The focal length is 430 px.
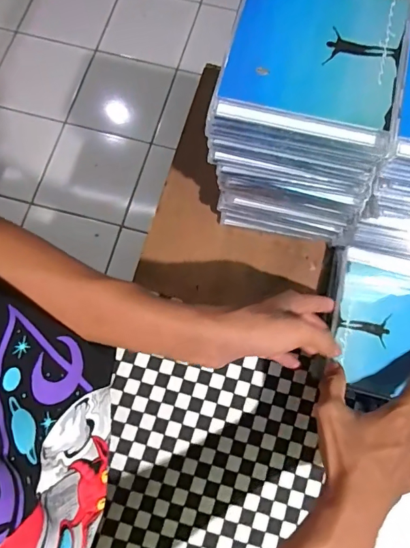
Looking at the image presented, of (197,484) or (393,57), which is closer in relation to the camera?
(393,57)

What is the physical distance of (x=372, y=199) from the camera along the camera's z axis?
1.114 feet

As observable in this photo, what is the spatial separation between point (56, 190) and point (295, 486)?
4.558 ft

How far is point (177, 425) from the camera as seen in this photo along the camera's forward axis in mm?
445

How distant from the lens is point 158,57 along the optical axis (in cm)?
181.5

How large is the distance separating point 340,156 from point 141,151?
52.76 inches

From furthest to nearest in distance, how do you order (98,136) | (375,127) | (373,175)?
(98,136)
(373,175)
(375,127)

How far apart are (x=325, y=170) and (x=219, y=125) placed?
86 millimetres

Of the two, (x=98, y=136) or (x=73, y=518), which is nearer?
(x=73, y=518)

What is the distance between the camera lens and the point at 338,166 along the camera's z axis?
306mm

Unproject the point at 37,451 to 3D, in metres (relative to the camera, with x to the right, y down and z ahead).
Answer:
(-0.102, 0.108, 0.279)

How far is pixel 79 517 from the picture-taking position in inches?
12.36

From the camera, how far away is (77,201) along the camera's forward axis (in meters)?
1.596

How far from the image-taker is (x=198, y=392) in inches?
17.72

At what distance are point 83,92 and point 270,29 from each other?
4.985 ft

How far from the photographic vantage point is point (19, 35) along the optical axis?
1.591 metres

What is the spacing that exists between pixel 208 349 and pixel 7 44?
5.678ft

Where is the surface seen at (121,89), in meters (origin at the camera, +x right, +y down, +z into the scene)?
(-0.318, -0.707, 1.638)

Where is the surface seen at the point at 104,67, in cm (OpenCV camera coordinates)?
(-37.8, -77.8, 161.1)

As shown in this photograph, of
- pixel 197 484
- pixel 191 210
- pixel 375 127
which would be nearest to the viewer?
pixel 375 127

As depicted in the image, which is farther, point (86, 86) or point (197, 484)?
point (86, 86)

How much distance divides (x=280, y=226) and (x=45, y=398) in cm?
27.9

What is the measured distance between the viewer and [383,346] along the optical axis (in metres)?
0.424
